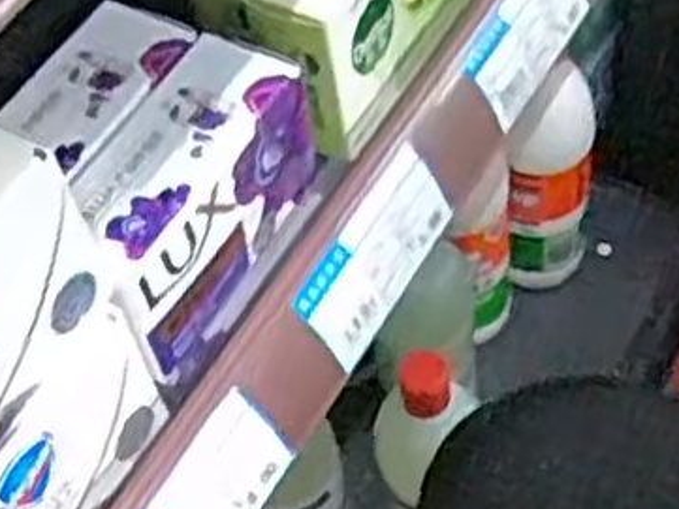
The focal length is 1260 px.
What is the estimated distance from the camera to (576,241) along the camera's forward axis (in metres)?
0.921

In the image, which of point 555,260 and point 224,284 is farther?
point 555,260

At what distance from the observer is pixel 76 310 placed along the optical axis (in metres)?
0.327

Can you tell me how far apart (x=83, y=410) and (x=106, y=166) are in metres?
0.070

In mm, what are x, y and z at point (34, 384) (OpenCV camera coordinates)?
(-77, 33, 320)

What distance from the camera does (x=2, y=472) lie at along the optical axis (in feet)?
1.052

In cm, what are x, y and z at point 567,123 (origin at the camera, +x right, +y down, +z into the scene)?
(15.1, -8.7, 83.2)

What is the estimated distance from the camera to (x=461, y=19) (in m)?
0.478

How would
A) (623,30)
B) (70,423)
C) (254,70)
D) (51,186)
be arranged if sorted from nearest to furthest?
(51,186), (70,423), (254,70), (623,30)

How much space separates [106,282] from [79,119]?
0.062 m

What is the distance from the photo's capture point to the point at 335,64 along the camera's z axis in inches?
16.02

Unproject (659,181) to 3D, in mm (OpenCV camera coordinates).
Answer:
(241, -55, 944)

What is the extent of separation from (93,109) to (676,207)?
0.655 metres

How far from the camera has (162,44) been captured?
1.280 feet

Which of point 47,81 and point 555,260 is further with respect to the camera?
point 555,260

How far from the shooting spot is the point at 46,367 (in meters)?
0.324

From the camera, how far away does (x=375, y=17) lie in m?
0.415

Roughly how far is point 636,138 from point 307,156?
579mm

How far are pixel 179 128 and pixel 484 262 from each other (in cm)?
48.7

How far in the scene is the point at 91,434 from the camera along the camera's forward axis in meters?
0.349

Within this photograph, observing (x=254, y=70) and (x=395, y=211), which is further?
(x=395, y=211)

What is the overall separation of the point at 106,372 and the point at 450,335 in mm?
430

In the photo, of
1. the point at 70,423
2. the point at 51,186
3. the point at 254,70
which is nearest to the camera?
the point at 51,186
